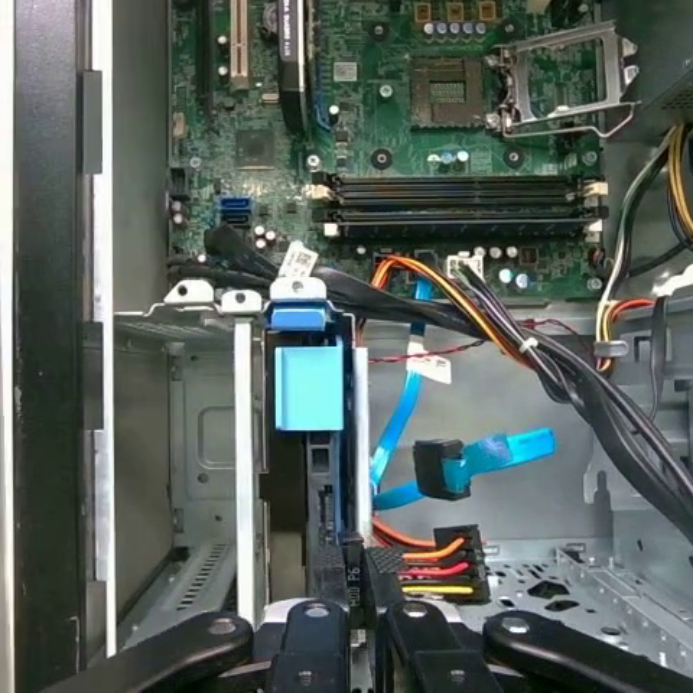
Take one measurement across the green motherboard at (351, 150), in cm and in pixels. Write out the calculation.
Physical span ≈ 24.3 cm
Endpoints: (171, 150), (599, 150)
Span in the image = 599 - 171 = 428 px
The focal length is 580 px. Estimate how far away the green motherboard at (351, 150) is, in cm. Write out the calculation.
Depth = focal length * physical span / span in the image = 580 * 24.3 / 428 = 32.9 cm
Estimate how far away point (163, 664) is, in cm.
9.4
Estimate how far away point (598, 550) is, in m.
0.328
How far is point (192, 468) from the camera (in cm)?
33.2
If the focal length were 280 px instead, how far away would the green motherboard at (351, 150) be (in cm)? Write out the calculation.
Depth = focal length * physical span / span in the image = 280 * 24.3 / 428 = 15.9 cm
